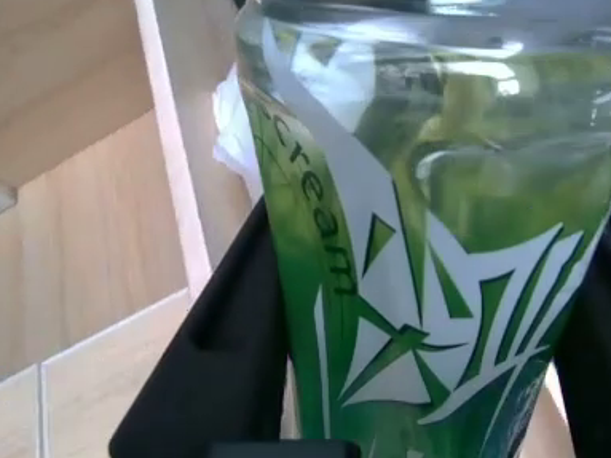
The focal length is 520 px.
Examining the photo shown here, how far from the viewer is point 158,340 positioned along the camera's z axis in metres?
0.339

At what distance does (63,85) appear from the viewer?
1176 millimetres

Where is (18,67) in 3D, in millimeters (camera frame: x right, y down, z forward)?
(-567, -324, 1118)

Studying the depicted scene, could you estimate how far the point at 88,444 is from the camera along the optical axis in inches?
13.45

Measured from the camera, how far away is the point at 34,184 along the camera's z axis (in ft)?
4.435

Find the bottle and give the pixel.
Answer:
(428, 248)

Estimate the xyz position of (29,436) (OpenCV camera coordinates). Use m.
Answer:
(-0.176, 0.134, 0.368)

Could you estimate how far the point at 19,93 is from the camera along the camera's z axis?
1.167 metres

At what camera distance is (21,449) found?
36.8cm

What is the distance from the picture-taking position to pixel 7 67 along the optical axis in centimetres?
111.4

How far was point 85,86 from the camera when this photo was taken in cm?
119.2
